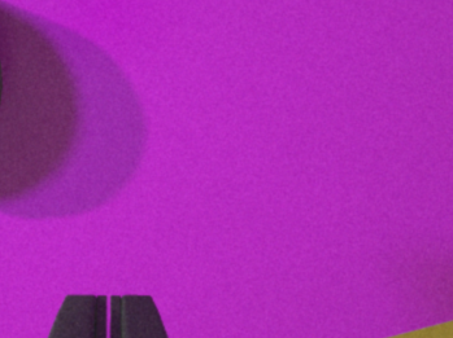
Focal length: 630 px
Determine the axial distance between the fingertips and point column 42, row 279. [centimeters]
13.2 cm from the fingertips.
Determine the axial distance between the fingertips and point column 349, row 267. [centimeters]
13.5 cm from the fingertips.
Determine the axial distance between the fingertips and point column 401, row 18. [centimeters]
13.6 cm from the fingertips.
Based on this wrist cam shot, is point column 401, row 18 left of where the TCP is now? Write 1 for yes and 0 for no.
0
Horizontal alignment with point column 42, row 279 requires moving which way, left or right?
Pretty sure it's left.
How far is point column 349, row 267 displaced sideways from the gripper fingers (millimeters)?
Probably 113 mm right.
